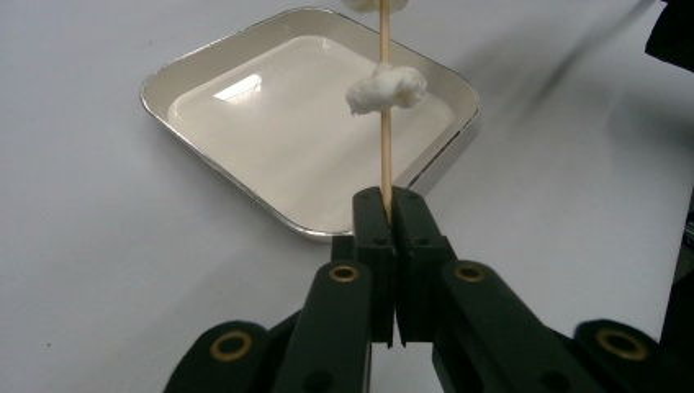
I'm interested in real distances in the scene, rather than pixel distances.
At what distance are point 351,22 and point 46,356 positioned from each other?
0.795 feet

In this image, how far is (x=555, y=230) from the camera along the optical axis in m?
0.18

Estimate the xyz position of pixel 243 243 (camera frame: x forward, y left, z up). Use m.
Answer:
(0.159, 0.047, -0.021)

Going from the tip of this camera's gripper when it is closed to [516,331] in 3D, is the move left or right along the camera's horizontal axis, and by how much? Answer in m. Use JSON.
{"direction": "right", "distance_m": 0.016}

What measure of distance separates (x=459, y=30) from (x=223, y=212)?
25.0cm

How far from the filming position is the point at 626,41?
0.32 m

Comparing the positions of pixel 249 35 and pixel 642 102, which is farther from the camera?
pixel 642 102

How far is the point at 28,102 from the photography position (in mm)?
195

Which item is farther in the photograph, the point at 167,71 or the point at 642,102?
the point at 642,102

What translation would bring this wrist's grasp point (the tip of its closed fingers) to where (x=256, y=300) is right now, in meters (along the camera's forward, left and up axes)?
(0.031, 0.047, -0.035)

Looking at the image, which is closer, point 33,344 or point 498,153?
point 33,344

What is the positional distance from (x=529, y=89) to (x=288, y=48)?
6.90 inches

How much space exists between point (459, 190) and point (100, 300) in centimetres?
17.1

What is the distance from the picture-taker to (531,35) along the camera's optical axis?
0.31m

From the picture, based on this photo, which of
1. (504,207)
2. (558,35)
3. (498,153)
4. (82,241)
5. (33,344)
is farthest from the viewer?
(558,35)

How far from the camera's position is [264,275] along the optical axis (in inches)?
5.95

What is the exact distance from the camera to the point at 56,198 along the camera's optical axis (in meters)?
0.16

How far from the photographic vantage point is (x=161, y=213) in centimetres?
16.3

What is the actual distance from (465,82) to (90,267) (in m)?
0.22

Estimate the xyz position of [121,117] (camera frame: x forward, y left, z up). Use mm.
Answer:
(196, 125, 44)

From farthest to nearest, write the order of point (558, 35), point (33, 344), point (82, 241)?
point (558, 35) > point (82, 241) > point (33, 344)

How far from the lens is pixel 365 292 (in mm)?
65

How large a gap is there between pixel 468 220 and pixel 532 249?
0.03 meters

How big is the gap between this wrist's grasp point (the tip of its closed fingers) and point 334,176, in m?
0.08

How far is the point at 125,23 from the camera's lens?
0.25m

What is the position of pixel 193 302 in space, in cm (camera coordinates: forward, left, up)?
(14.1, 6.1, -4.2)

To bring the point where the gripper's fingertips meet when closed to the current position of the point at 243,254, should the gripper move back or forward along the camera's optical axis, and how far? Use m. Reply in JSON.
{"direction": "forward", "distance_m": 0.042}
